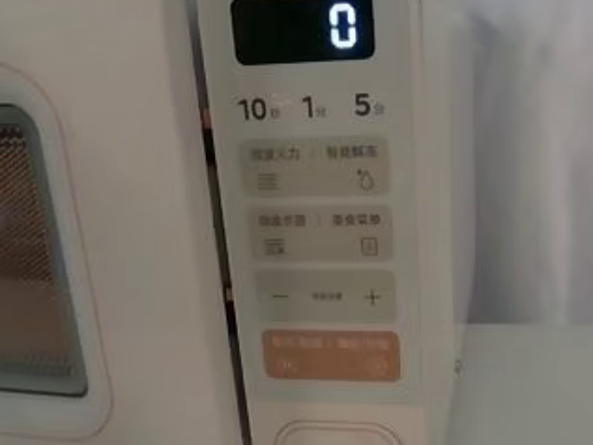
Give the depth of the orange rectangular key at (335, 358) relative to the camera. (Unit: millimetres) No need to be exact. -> Its depth is about 304 mm.
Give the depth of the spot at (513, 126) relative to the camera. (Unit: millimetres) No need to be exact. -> Its depth is about 570 mm.
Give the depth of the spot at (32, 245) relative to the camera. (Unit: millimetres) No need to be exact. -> Its depth is about 340 mm.
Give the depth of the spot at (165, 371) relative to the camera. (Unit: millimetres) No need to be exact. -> Its depth is about 331 mm.
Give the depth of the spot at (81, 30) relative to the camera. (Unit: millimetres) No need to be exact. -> Its depth is about 298 mm.
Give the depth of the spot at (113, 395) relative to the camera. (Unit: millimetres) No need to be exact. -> Its depth is about 345 mm.
